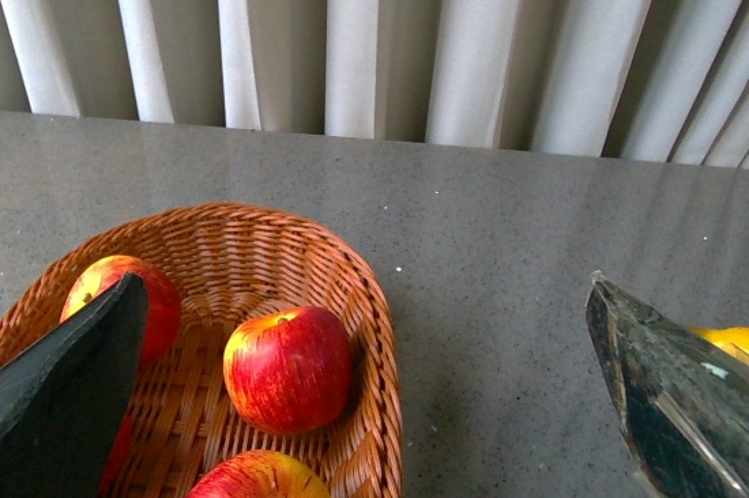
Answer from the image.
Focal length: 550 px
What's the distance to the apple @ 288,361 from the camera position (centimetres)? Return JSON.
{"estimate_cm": 28.3}
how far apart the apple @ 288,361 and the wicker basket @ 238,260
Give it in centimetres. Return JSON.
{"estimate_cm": 16.0}
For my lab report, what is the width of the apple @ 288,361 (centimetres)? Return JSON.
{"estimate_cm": 7.1}
